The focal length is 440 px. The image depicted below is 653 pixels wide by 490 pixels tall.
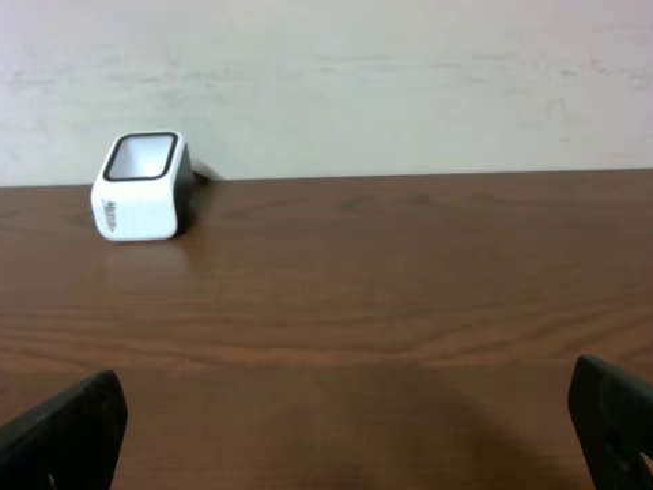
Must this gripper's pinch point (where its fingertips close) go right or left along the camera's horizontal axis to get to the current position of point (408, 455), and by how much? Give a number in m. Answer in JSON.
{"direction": "right", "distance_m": 0.046}

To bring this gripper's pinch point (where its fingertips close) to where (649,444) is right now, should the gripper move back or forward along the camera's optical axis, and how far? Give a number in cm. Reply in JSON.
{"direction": "back", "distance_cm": 2.2}

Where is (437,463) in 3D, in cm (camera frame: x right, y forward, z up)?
(6.4, 25.0, -12.5)

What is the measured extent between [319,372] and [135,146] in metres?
0.35

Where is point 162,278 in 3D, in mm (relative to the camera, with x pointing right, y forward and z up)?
(-155, 423, -32)

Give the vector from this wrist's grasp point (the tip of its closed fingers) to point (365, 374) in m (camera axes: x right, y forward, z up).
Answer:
(0.025, 0.214, -0.057)

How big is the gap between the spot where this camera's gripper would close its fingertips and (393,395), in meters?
0.21

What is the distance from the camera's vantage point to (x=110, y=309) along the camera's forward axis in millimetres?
387

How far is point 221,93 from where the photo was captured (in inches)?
22.01

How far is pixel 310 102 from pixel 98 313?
0.35m

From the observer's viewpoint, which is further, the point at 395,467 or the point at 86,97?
the point at 86,97

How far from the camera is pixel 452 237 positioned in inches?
18.09

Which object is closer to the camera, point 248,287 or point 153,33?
point 248,287

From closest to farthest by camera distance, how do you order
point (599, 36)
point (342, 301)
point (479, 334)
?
point (479, 334), point (342, 301), point (599, 36)

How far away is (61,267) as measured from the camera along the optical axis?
449mm

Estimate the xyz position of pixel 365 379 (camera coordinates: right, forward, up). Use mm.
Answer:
(27, 305, -93)

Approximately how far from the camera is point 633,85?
537 millimetres

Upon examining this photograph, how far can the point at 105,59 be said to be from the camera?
1.782 ft

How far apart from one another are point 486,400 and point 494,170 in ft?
1.31

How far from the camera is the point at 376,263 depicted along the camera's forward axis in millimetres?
427

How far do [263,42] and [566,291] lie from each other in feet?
1.40

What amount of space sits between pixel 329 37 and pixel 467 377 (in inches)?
16.30

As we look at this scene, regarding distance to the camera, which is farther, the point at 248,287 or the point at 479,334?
the point at 248,287

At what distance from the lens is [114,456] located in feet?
0.30

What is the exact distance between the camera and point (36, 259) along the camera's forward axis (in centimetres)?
46.5

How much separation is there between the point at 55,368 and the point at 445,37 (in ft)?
1.70

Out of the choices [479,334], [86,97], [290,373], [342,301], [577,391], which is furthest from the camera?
[86,97]
